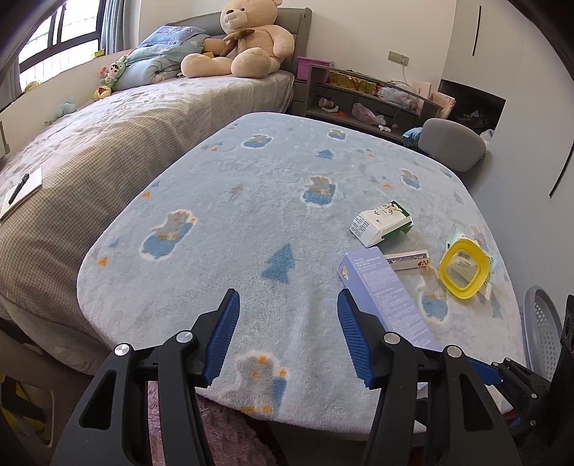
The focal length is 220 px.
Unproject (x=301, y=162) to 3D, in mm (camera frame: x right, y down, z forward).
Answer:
(24, -152, 389)

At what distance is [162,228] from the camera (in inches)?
9.79

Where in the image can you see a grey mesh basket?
(541,322)

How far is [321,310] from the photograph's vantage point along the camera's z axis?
0.205 meters

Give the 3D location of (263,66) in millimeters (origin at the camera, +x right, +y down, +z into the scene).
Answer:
(-122, -895, 839)

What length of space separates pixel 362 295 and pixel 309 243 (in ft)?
0.306

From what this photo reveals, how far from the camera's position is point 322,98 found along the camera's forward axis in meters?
1.260

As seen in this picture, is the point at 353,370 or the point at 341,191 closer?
the point at 353,370

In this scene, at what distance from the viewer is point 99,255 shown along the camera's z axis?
0.205 m

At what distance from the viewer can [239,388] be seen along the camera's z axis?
14.7 centimetres

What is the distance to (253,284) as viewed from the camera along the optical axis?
0.704ft

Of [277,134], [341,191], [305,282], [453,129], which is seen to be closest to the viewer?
[305,282]

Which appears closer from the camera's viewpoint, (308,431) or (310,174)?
(308,431)

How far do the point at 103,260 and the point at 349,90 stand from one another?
164.3 cm

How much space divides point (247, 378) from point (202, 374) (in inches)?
4.49

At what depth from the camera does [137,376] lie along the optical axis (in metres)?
0.059

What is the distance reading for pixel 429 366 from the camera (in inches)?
2.41

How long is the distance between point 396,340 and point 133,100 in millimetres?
970
